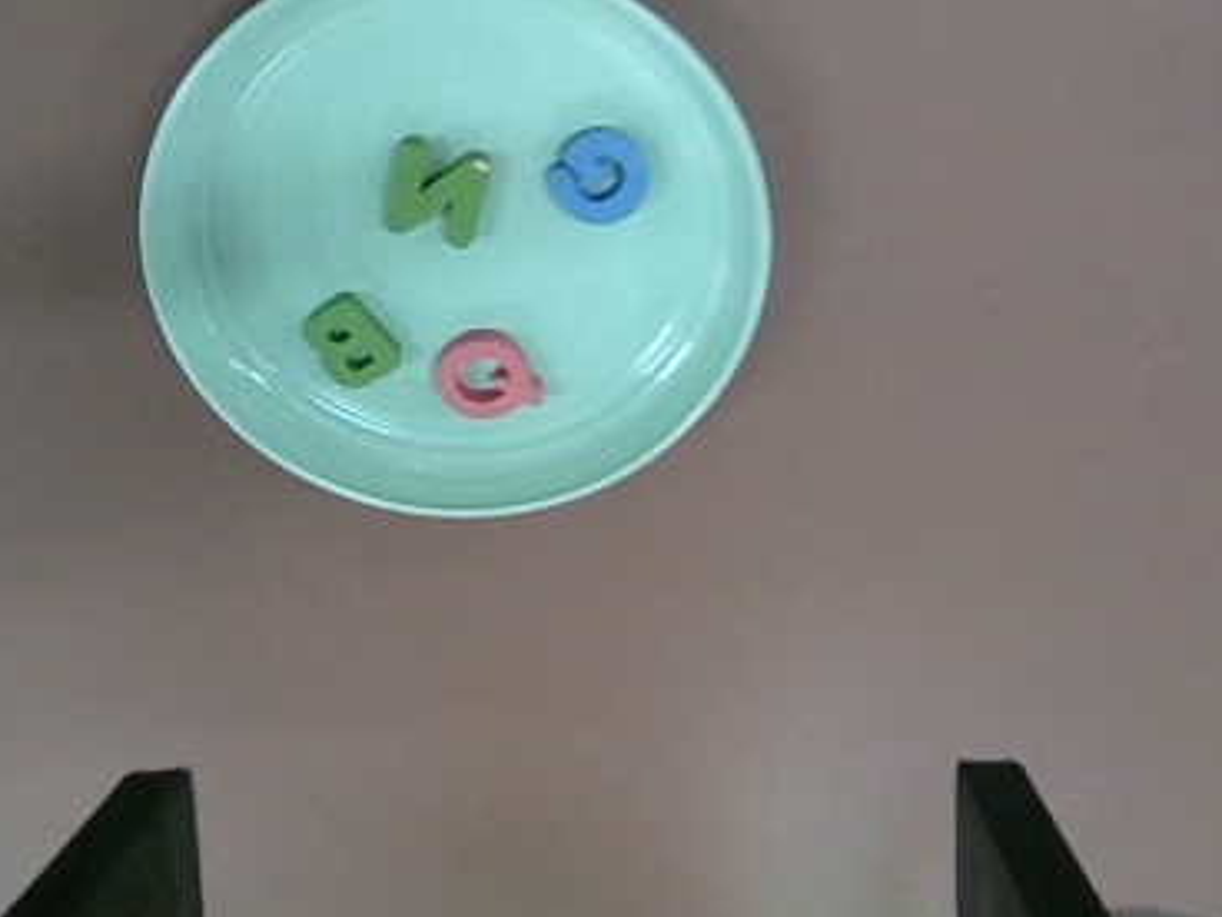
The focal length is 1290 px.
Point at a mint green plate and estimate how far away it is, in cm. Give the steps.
Pixel: (473, 48)
Endpoints: (141, 232), (768, 232)
Span in pixels = 768 - 141 = 627 px
Physical span ~ 19.6 cm
Depth = focal length * physical span / span in pixels = 1290 * 19.6 / 627 = 40.3 cm
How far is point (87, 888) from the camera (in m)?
0.122
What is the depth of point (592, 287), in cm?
44.0
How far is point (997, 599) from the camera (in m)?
0.521
